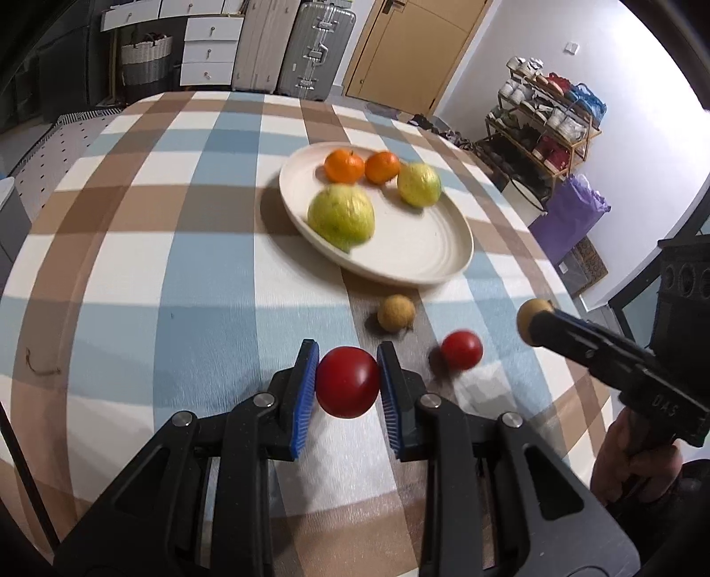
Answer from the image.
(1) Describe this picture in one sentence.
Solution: A black gripper holds a small round red item over a checked cloth, with a plate of orange and yellow-green fruit behind it and another gripper arm on the right.
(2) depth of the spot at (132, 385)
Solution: 10.8 cm
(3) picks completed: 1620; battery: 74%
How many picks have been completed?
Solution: 1620 picks have been completed.
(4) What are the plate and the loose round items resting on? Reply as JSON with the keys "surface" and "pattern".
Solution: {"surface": "table covered with a cloth", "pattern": "white, blue and brown checks"}
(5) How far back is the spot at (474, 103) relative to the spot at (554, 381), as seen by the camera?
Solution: 155.3 cm
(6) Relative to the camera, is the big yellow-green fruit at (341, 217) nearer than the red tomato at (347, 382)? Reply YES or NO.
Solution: NO
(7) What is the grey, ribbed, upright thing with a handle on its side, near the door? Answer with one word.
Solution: Suitcase
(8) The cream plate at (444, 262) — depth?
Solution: 24.9 cm
